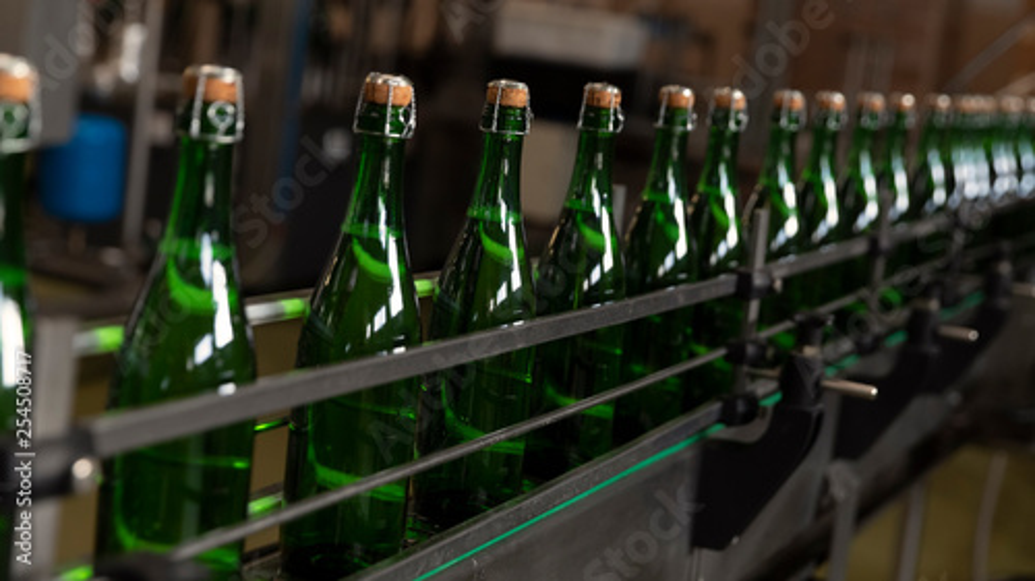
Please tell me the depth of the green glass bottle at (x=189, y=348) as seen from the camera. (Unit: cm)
113.9 centimetres

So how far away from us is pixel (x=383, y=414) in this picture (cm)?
127.2 centimetres

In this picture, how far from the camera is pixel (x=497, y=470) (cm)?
134.0 centimetres

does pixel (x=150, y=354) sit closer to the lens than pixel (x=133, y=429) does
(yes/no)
no

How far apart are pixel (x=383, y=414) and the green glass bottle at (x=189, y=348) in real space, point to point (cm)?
17.8 centimetres

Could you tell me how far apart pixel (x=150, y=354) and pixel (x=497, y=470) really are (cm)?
30.1 centimetres

